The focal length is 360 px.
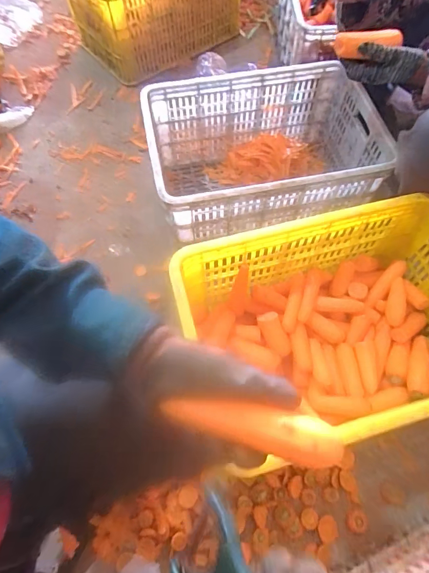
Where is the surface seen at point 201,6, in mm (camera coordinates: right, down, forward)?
(-45, -999, 1257)

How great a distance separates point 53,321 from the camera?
307 millimetres

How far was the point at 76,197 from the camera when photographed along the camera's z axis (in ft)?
3.521

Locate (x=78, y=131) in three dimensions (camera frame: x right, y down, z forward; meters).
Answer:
(-0.451, -0.519, 1.200)

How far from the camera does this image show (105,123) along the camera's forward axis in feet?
3.930

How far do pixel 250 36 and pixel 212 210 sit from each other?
1.094m

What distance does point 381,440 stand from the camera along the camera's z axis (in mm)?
791

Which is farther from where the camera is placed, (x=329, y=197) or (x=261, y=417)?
(x=329, y=197)

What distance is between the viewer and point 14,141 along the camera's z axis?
1187 millimetres

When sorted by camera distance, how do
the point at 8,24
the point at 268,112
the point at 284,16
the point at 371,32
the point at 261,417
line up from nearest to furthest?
the point at 261,417
the point at 371,32
the point at 268,112
the point at 284,16
the point at 8,24

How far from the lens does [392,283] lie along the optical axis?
81.5 cm

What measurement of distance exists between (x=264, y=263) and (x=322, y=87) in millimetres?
570

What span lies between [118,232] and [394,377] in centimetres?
76.2

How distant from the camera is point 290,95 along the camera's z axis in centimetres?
97.5

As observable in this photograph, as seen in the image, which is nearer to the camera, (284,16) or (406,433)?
(406,433)

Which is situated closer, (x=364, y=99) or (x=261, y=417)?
(x=261, y=417)

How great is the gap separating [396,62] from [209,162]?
0.573 m

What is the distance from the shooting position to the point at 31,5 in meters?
1.604

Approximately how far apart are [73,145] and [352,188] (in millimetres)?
871

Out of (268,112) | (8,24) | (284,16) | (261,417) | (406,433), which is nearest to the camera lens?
(261,417)

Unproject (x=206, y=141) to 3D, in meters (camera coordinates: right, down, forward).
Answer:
(-0.022, -0.427, 1.052)

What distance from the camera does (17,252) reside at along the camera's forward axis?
315 millimetres

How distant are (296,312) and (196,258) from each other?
265mm
